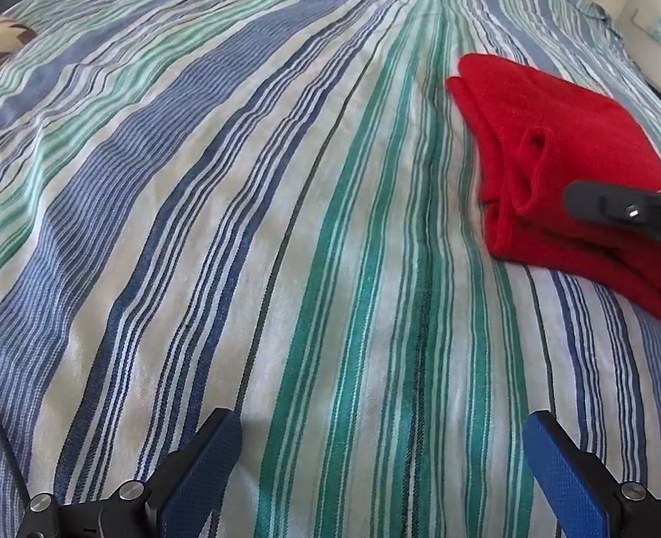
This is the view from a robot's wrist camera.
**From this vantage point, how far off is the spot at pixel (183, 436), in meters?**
Around 0.102 meters.

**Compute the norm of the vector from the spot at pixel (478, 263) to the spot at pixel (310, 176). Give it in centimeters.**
~9.0 centimeters

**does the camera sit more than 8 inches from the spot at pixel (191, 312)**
No.

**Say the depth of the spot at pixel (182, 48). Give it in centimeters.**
That's 25.2 centimeters.

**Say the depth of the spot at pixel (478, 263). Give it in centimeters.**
Looks like 16.0 centimeters.

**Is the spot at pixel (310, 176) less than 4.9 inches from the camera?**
No.

